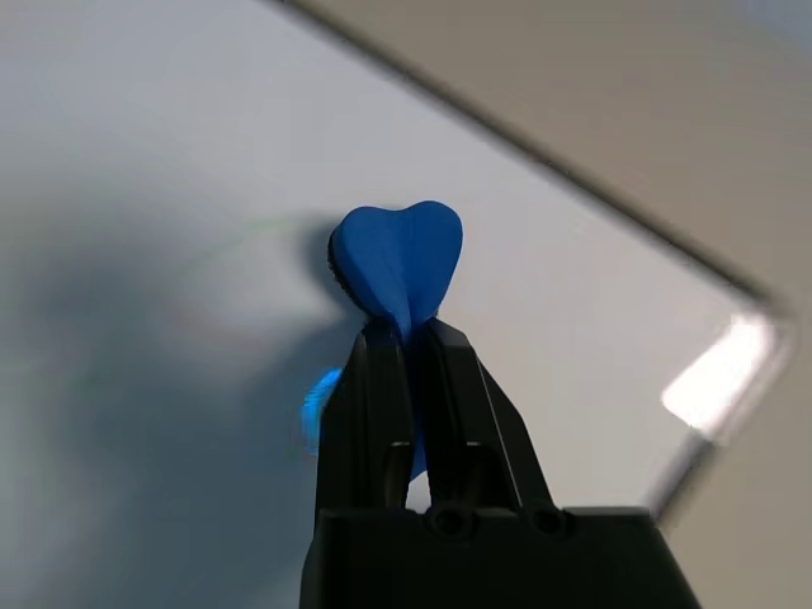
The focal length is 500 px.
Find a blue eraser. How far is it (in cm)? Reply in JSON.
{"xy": [396, 259], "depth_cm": 14.2}
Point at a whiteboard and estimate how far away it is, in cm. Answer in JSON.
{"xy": [156, 343], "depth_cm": 17.0}
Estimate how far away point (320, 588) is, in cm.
6.1
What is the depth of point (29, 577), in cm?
15.7
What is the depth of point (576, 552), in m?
0.063
